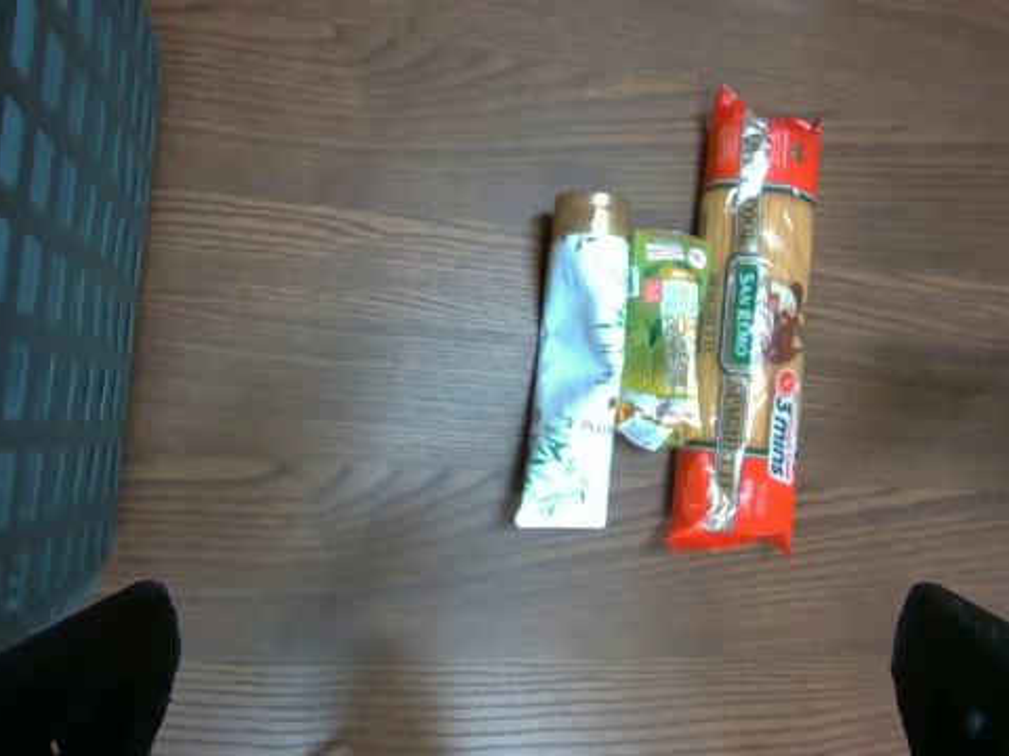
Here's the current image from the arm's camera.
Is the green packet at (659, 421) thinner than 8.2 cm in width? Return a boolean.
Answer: true
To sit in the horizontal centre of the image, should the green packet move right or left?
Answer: left
